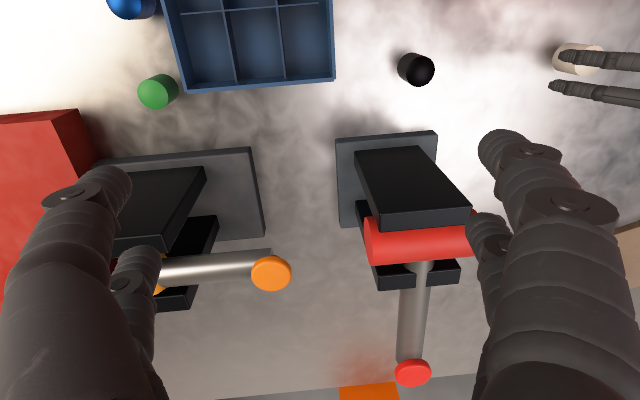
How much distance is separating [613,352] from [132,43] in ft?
2.037

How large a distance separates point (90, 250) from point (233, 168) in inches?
20.25

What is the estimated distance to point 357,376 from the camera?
37.61 inches

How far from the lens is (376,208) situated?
0.414 m

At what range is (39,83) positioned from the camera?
0.526 m

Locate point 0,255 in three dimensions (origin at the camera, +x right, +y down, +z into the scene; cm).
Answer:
(-57.4, 10.0, 59.7)

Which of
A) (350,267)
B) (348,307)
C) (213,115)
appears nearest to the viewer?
(213,115)

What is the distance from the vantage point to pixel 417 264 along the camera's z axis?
44.2 centimetres

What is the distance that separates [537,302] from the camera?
52 millimetres

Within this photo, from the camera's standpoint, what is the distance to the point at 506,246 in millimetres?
120

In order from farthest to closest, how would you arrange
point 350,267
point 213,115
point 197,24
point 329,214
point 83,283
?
1. point 350,267
2. point 329,214
3. point 213,115
4. point 197,24
5. point 83,283

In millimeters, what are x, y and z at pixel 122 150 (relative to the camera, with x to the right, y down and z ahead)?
(-349, -87, 587)

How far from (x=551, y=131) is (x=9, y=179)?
932 millimetres

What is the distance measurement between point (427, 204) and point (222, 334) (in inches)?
25.95

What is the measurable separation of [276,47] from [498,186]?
0.488 meters

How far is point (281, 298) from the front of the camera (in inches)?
30.96

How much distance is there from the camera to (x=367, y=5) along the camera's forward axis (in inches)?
19.69

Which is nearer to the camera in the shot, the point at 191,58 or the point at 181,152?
the point at 191,58

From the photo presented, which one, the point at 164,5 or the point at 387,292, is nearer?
the point at 164,5

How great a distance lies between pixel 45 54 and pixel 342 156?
48.6cm

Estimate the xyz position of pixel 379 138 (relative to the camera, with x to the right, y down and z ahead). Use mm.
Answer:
(104, -107, 579)

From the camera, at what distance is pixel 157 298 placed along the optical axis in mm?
444

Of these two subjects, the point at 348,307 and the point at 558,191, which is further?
the point at 348,307
